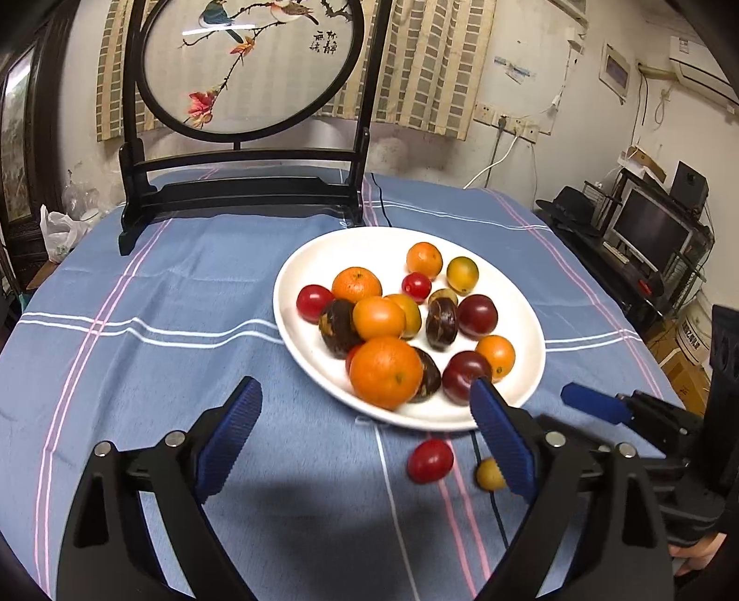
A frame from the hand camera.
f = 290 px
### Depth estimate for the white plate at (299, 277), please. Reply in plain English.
The white plate at (299, 277) has a depth from the camera of 264 mm.

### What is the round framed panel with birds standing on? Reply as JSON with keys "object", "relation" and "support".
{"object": "round framed panel with birds", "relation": "on", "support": "table with blue cloth"}

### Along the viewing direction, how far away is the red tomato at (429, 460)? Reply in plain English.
Seen from the camera, the red tomato at (429, 460) lies at a depth of 154 mm.

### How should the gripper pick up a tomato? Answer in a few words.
Gently, without squeezing hard.

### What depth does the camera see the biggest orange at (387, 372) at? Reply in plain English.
Measured from the camera, the biggest orange at (387, 372) is 154 mm away.

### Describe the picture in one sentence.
A gripper with blue pads reaches over a table with a blue cloth, where a white plate holds oranges, tomatoes and other round items in front of a framed panel painted with birds and flowers.

